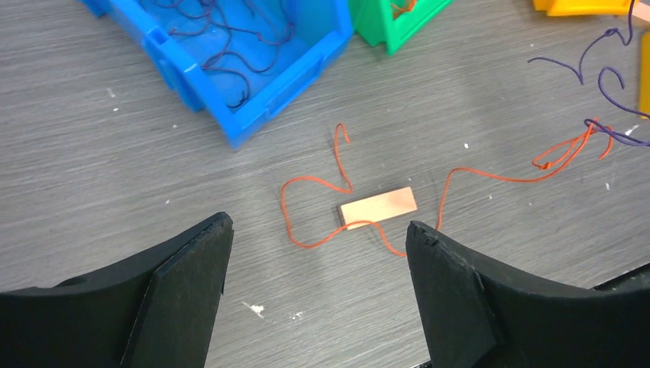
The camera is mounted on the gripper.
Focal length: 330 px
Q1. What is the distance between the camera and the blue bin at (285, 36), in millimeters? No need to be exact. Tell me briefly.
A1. Estimated at 347 millimeters.

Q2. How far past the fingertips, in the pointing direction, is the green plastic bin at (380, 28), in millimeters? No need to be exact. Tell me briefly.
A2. Still 253 millimeters.

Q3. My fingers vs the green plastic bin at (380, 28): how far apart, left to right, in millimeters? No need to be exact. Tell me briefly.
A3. 60 millimeters to the right, roughly.

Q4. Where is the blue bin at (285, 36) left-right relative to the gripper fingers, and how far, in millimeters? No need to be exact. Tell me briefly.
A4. It's 37 millimeters to the left.

